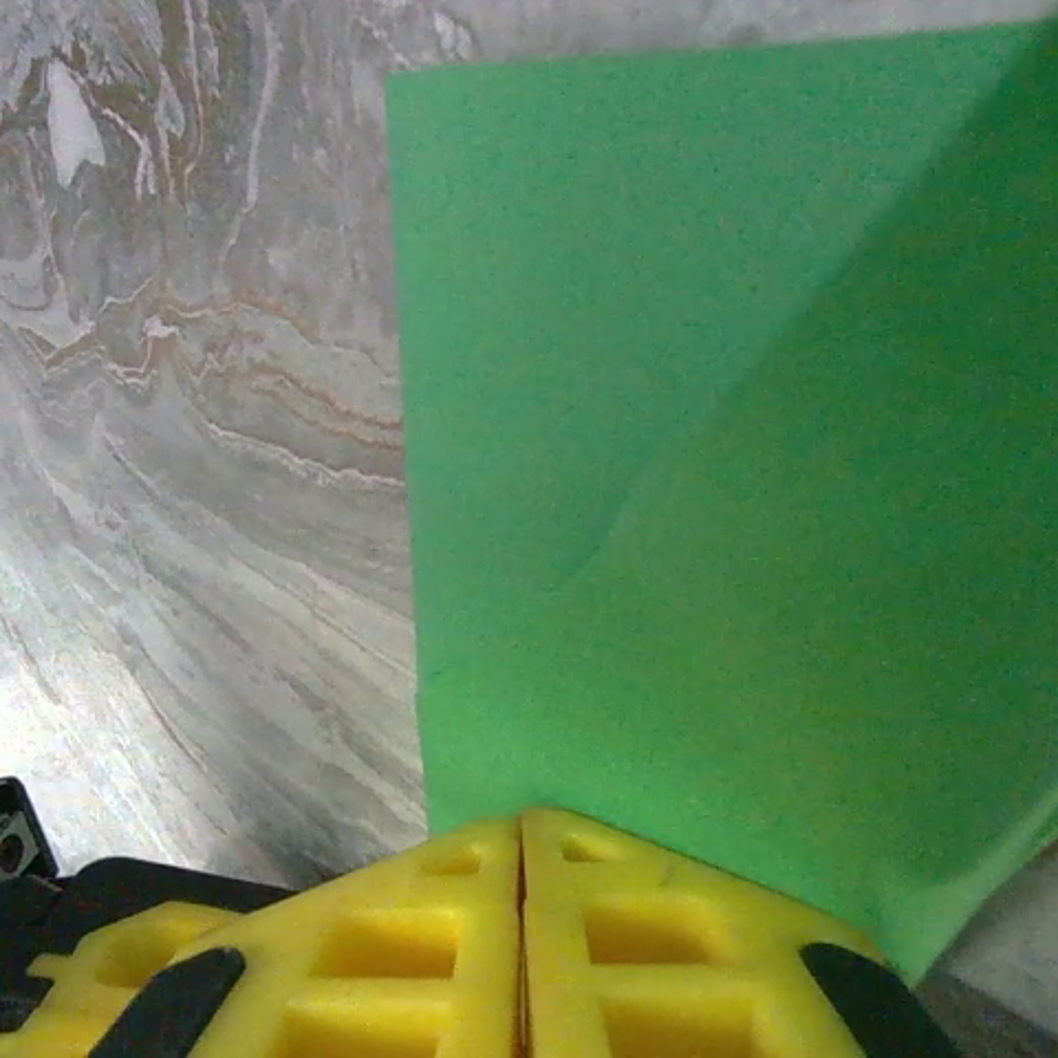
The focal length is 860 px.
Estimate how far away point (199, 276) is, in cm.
11.8
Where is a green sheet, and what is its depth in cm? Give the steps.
Pixel: (812, 358)
Edges: (801, 47), (845, 919)
Apparent size = √((845 - 801)² + (919 - 47)²) = 873 px
Actual size ≈ 6.2 cm
Distance = focal length × actual size / apparent size = 860 × 6.2 / 873 = 6.1 cm
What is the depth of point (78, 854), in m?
0.280
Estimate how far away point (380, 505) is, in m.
0.101
